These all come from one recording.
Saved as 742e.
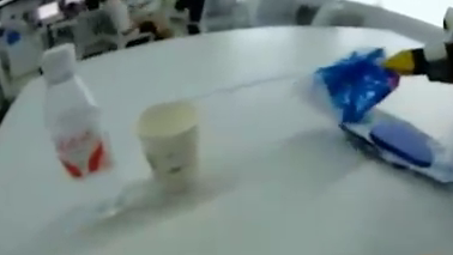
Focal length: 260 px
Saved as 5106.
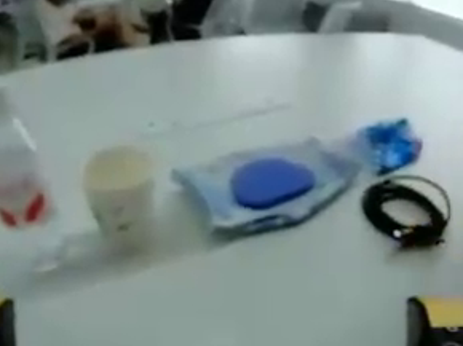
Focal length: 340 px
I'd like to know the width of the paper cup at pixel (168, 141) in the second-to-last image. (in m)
Close to 0.055 metres.
